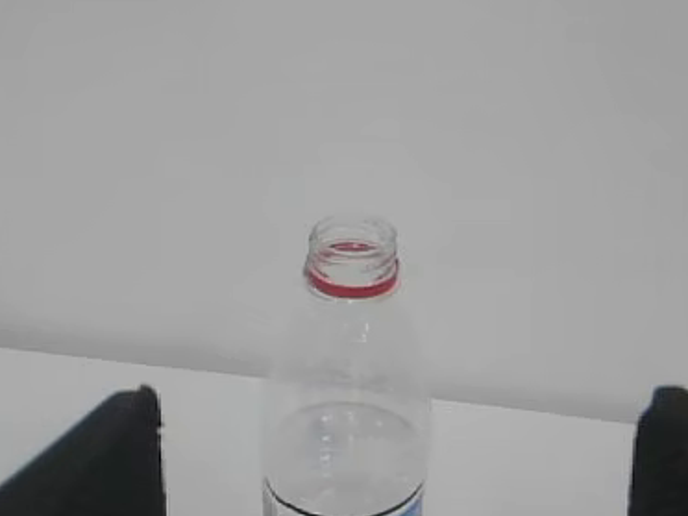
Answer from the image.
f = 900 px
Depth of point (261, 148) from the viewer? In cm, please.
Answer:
Approx. 53 centimeters.
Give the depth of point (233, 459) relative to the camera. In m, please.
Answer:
Approx. 0.53 meters.
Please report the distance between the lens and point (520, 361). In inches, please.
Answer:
Approx. 22 inches.
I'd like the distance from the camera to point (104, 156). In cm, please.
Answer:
Approx. 56 centimeters.
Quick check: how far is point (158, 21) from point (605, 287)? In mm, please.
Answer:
Approx. 297 millimeters.
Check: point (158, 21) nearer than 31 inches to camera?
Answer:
Yep.
